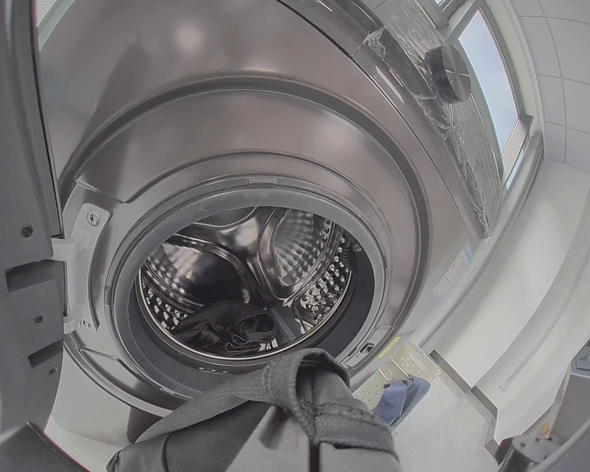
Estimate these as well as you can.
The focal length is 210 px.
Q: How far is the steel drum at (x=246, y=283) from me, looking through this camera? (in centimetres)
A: 51.5 centimetres
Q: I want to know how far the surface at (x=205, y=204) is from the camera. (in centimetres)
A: 14.2 centimetres
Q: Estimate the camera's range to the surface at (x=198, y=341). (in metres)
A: 0.297 metres
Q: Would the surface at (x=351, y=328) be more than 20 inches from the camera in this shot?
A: No
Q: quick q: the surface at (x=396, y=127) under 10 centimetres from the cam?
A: No
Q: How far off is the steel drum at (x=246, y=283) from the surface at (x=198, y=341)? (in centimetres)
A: 22.7 centimetres
